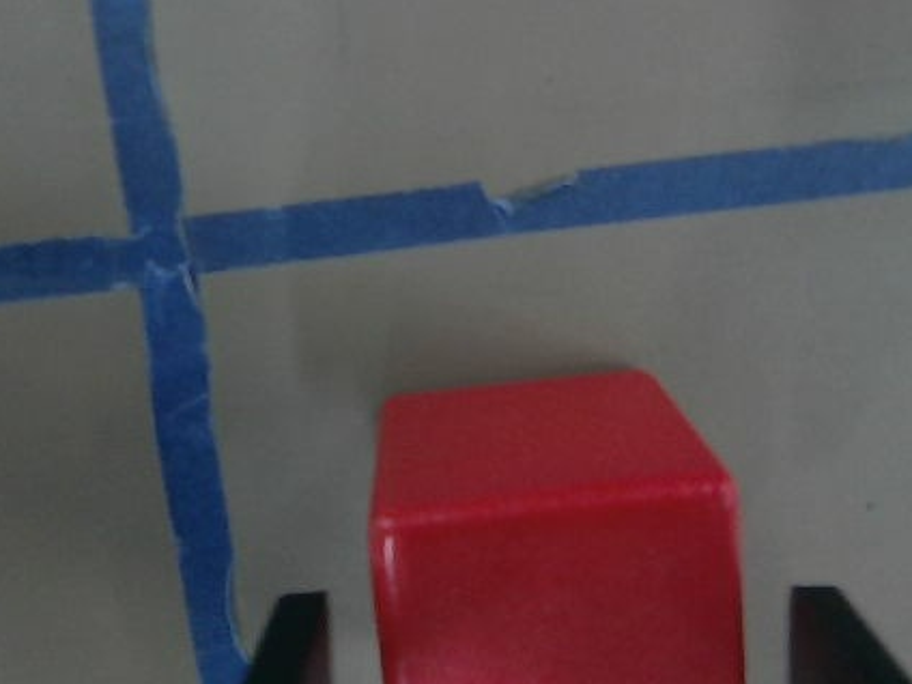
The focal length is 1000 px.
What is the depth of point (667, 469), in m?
0.14
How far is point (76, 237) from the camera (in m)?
0.17
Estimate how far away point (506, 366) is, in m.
0.18
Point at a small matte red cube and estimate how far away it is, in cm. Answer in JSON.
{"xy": [553, 519], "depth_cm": 13.0}
